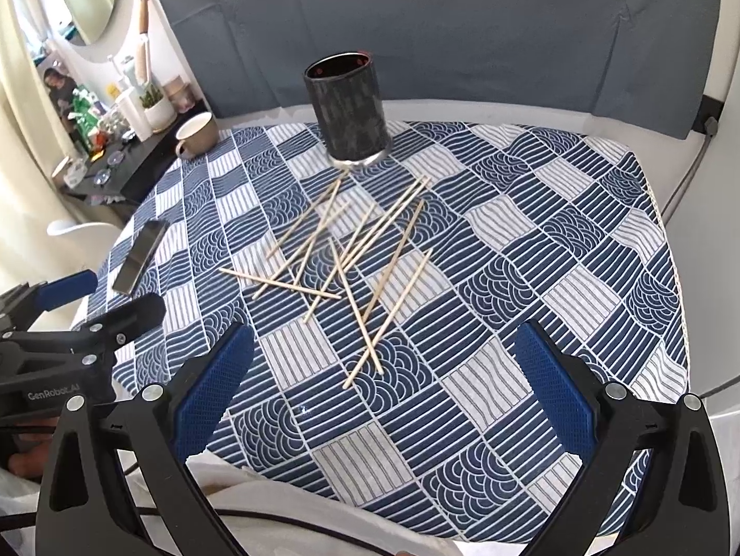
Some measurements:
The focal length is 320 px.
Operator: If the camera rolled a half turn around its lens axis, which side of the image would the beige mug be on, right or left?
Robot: right
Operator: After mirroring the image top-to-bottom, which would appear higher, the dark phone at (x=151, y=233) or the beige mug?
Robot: the dark phone
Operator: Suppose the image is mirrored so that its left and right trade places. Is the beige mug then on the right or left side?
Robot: right
